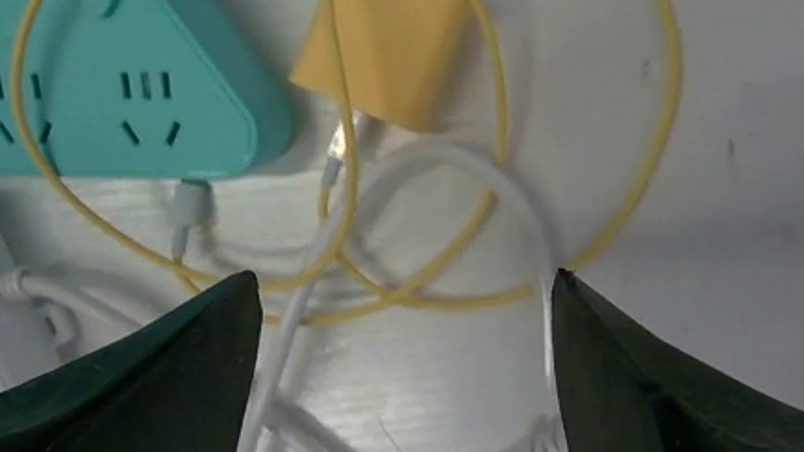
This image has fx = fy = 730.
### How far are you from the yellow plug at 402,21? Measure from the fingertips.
0.092 m

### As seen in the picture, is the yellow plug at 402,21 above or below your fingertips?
above

